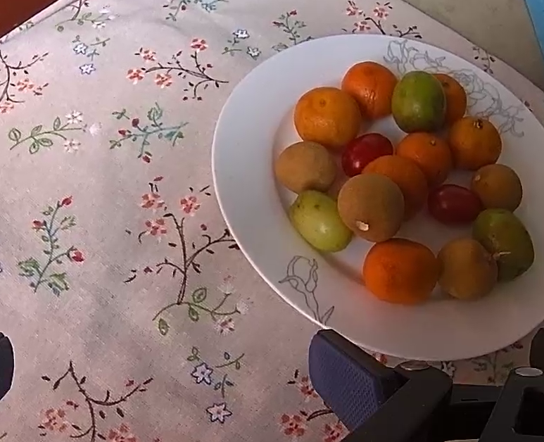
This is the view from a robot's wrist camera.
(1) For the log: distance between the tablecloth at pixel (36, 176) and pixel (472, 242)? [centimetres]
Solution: About 21.7 centimeters.
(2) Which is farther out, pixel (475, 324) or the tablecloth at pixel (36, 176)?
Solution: I'd go with the tablecloth at pixel (36, 176).
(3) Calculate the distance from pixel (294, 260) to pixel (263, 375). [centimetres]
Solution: Around 5.2 centimeters, point to point.
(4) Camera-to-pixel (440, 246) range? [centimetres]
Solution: That's 24.8 centimeters.
